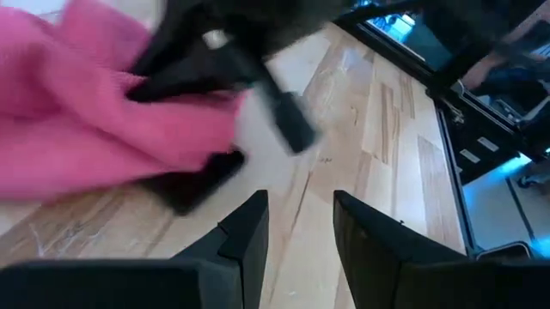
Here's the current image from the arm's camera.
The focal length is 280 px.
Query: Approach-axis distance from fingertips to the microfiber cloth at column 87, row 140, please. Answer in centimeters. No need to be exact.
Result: Looks like 4 centimeters.
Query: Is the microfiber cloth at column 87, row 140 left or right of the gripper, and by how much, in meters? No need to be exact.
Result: About 0.11 meters to the left.
